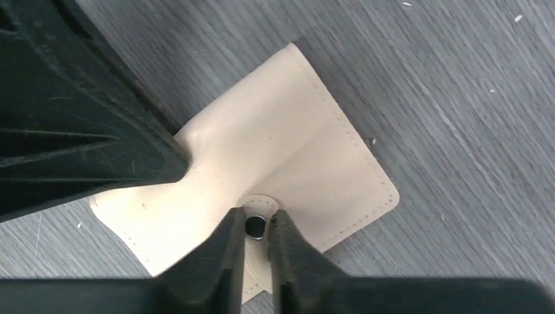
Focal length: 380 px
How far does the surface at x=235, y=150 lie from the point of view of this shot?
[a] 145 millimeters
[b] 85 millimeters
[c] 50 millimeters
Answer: a
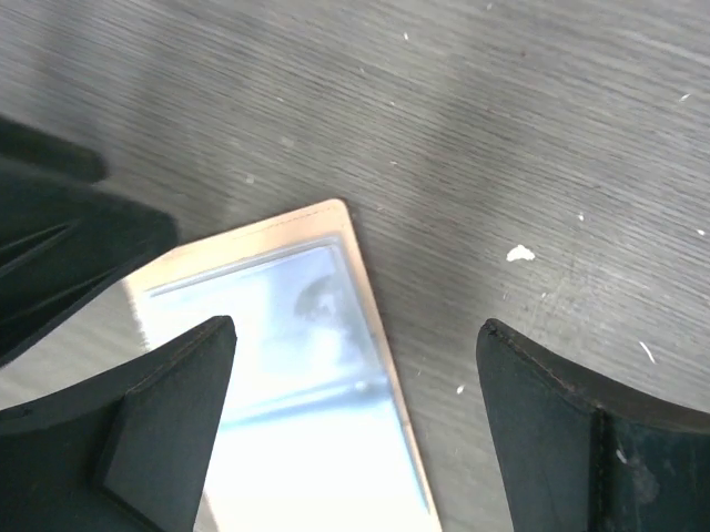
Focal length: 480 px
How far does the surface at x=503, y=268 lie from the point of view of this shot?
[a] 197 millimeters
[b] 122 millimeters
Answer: a
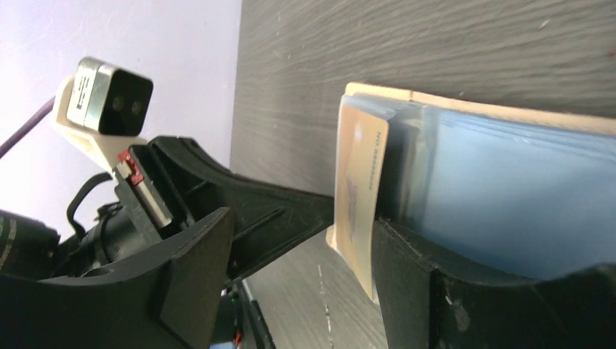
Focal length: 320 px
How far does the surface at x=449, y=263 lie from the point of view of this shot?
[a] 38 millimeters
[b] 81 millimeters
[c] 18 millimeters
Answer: b
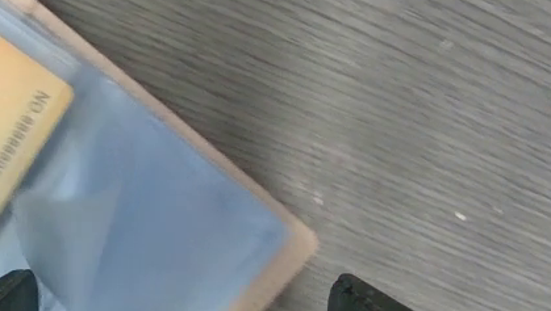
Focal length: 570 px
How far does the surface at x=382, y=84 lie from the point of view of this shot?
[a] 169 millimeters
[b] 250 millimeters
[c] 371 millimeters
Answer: a
